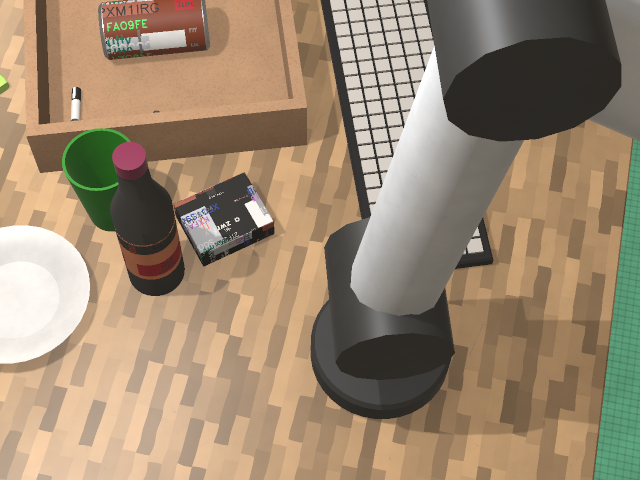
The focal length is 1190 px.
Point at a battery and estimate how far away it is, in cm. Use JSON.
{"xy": [75, 104], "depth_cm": 135.8}
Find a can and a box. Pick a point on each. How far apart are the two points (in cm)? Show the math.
Can: pixel (152, 27), depth ≈ 135.1 cm
Box: pixel (224, 219), depth ≈ 127.3 cm
Offset across the image ≈ 23.6 cm
Depth offset = 135.1 - 127.3 = 7.8 cm
Straight-line distance = √(offset across the image² + depth offset²) = √(23.6² + 7.8²) = 24.9 cm
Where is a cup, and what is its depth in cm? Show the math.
Location: (94, 172)
Edge pixels: (85, 209), (100, 128)
Apparent size = √((100 - 85)² + (209 - 128)²) = 82 px
Real size ≈ 8.7 cm
Distance from the camera = focal length · real size / apparent size = 1190 · 8.7 / 82 = 126.3 cm
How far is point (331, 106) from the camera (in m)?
1.378
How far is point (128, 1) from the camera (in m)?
1.364
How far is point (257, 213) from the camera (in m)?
1.277
